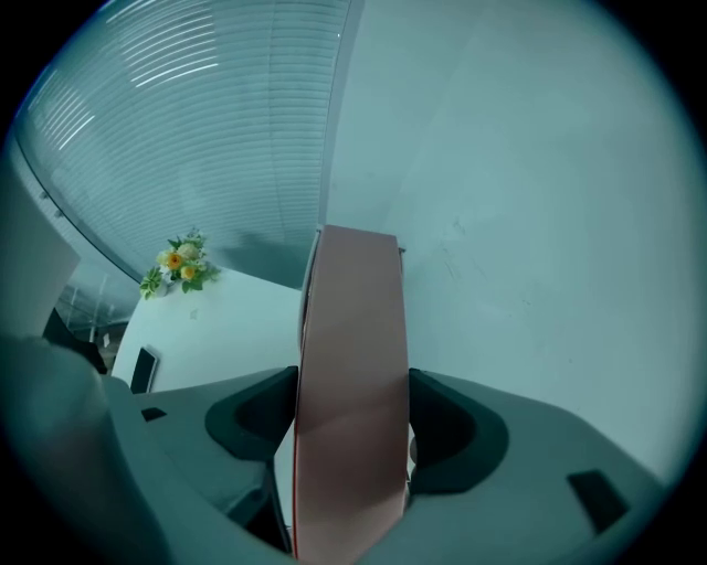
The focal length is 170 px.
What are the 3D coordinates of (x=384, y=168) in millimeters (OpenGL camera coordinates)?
(103, 377, -481)

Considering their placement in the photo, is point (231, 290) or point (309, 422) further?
point (231, 290)

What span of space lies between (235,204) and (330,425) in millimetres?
690

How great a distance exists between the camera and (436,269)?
1.503ft

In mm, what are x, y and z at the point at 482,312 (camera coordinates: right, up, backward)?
(300, -71, -330)

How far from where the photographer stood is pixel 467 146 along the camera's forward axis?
0.278 meters

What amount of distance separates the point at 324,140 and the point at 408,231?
39.5cm

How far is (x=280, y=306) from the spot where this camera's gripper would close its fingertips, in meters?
0.340

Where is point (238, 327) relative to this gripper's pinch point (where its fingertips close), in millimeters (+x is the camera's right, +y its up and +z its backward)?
(-274, -56, -246)

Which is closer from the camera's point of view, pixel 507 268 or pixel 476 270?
pixel 507 268

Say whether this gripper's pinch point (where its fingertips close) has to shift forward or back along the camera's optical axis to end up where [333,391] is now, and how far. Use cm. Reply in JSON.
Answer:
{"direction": "back", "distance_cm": 3.5}

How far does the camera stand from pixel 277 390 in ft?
0.210

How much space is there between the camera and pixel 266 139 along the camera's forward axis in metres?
0.347

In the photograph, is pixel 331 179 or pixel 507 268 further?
pixel 331 179

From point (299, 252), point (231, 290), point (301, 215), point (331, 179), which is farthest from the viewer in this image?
point (299, 252)

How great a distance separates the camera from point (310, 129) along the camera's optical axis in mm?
355

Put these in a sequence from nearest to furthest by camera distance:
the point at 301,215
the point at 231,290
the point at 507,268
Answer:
the point at 507,268 → the point at 231,290 → the point at 301,215

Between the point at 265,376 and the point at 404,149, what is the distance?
0.620 meters

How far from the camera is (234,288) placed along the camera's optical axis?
392 millimetres

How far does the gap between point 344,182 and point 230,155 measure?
0.366 m

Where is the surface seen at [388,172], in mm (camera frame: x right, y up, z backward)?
(117, 372, -498)

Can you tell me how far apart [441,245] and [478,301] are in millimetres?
182

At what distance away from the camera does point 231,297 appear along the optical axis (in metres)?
0.379

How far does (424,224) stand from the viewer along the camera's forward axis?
476 mm

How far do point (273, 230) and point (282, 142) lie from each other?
36.3 centimetres

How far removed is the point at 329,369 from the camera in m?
0.074

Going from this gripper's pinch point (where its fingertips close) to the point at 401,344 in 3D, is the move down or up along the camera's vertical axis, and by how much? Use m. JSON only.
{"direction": "up", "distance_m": 0.019}
